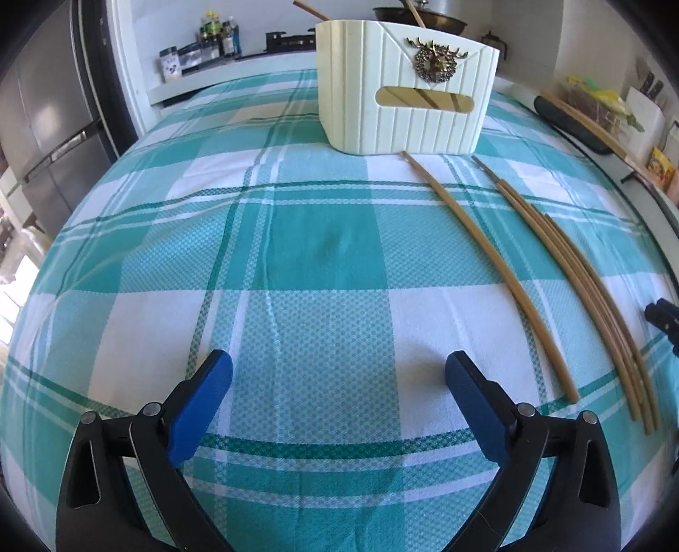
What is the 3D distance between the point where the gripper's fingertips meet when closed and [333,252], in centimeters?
5.5

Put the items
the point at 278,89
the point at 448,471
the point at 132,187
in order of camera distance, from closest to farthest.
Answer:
1. the point at 448,471
2. the point at 132,187
3. the point at 278,89

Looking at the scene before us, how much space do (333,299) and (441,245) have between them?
7.7 cm

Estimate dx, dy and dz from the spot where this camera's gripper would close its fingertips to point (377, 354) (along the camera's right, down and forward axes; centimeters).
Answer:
(1.9, -0.1, -1.5)

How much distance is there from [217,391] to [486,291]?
14.6 cm

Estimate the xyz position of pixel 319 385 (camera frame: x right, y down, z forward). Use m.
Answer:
(-0.008, 0.045, 0.108)

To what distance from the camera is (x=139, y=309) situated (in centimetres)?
12.7

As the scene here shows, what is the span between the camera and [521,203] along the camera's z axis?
18.0 cm

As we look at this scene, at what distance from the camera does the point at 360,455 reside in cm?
8.9

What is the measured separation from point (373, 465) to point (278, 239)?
133mm

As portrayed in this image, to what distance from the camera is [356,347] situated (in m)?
0.118

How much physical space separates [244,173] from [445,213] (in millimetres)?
165

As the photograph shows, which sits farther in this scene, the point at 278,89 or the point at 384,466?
the point at 278,89

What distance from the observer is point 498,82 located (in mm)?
459

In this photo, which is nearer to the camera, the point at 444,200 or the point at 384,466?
the point at 384,466

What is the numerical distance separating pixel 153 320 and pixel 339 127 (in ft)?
0.673

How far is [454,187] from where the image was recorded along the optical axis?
0.624 ft

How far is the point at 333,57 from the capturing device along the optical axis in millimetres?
151

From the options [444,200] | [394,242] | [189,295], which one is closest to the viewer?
[189,295]

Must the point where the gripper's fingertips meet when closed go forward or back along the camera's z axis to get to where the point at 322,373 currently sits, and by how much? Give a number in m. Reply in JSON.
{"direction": "back", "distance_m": 0.020}

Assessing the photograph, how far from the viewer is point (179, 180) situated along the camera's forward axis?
20.7cm

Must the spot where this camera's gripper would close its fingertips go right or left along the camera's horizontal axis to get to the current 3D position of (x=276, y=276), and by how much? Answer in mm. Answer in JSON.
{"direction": "left", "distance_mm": 33}

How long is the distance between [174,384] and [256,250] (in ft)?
0.296

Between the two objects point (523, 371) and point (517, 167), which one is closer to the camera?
point (523, 371)

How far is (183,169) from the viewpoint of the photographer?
21.9 centimetres

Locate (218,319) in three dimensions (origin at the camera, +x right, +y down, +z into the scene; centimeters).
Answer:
(-6.1, 2.0, 12.5)

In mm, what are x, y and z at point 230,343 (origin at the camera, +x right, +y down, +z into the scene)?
(-52, 30, 118)
